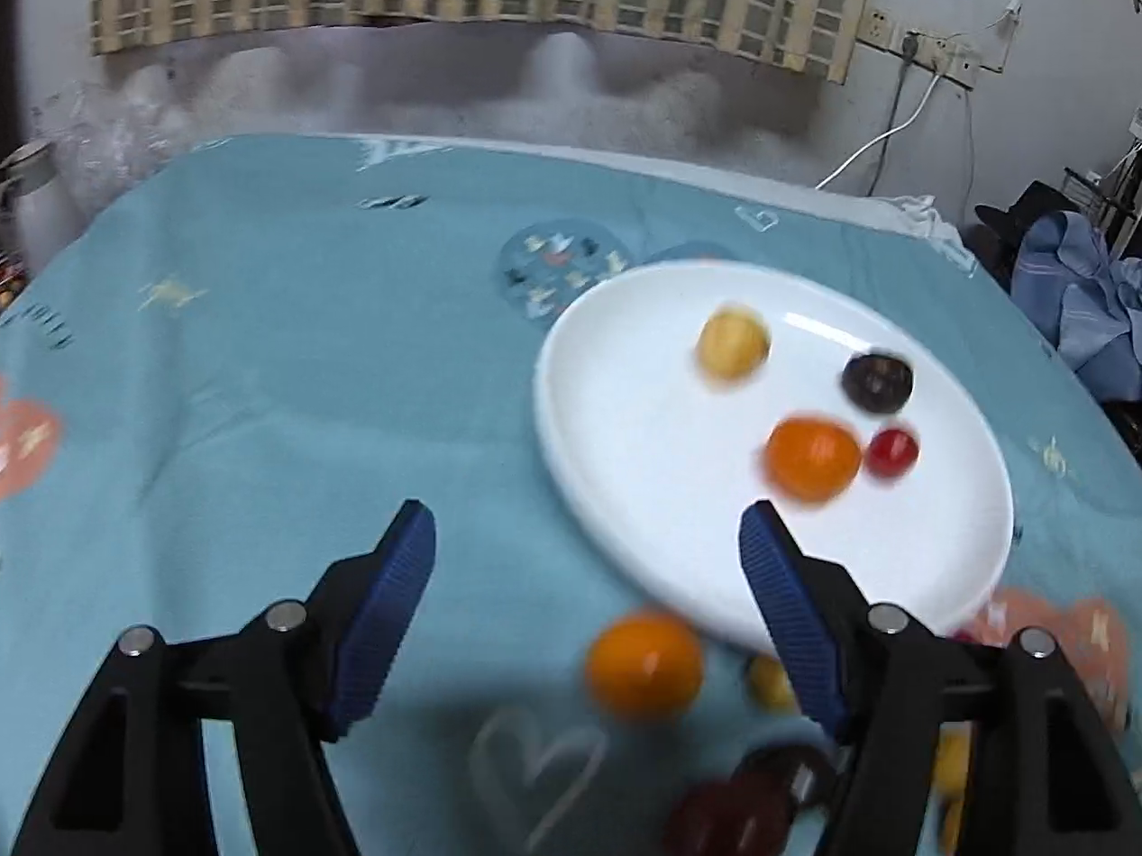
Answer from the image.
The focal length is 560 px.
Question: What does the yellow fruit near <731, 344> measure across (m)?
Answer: About 0.042 m across.

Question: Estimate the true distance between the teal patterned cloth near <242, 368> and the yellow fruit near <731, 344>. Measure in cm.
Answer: 25.9 cm

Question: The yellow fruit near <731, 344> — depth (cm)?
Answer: About 28.6 cm from the camera.

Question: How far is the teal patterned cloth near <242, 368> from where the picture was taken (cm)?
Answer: The depth is 25.1 cm.

